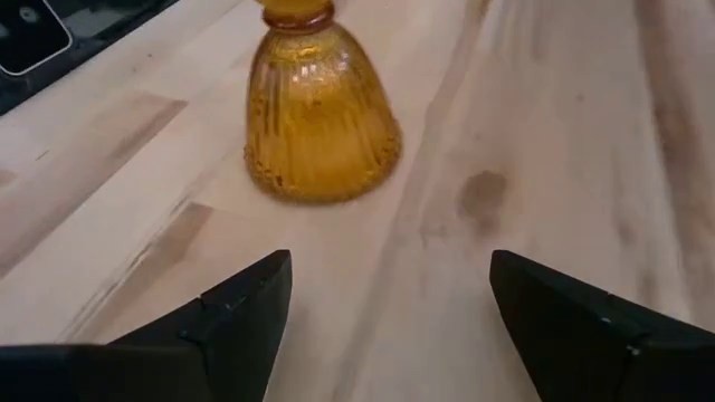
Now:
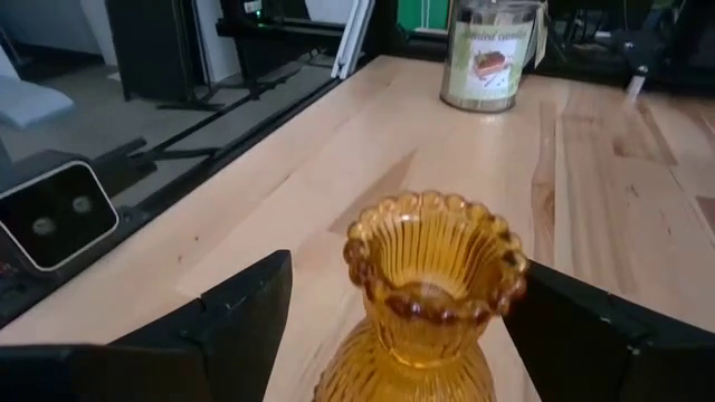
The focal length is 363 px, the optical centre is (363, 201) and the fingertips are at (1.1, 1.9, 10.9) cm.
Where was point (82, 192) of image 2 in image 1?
[27, 3]
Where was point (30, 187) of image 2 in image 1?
out of view
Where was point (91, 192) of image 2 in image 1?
[36, 5]
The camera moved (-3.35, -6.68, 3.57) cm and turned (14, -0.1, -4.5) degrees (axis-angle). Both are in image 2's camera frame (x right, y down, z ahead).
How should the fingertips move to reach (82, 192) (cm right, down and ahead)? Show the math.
Same point in image 1: (27, 3)
Lens distortion: small
Without the rotation = (27, 3) rotated by (-14, 0.1, 4.5) degrees = (73, 84)
Parallax in y = 84 - 192 = -108 px
Pixels from centre = 84 - 201 = -117 px
Depth = (focal length * move down - pixels from centre * move ahead) / parallax = (363 * (-6.68) - (-117) * 3.57) / (-108) = (-2424.84 - (-417.69)) / (-108) = -2007.15 / (-108) = 18.6 cm
Right of the camera ≈ -14.7 cm
Down from the camera ≈ -0.4 cm
From the fingertips = (right, down, depth) - fingertips = (-14.7, -0.4, 18.6) - (1.1, 1.9, 10.9) = (-15.8, -2.3, 7.7) cm
Between the fingers? no
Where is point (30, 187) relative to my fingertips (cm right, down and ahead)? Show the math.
Same point in image 1: out of view, so can't triangulate
Depth by eye ≈ 16.1 cm
Right of the camera ≈ -15.0 cm
Down from the camera ≈ -0.6 cm
From the fingertips = (right, down, depth) - fingertips = (-15.0, -0.6, 16.1) - (1.1, 1.9, 10.9) = (-16.1, -2.5, 5.2) cm
Between the fingers? no
